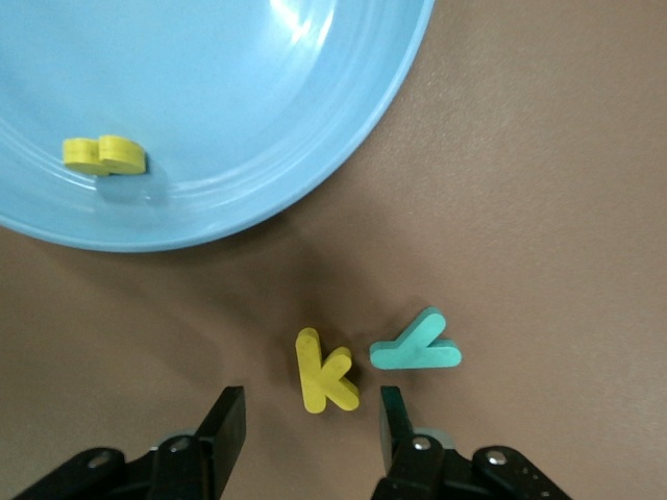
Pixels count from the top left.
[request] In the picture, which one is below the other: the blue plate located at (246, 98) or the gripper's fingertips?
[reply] The gripper's fingertips
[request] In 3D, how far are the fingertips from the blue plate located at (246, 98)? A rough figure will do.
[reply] Approximately 12 cm
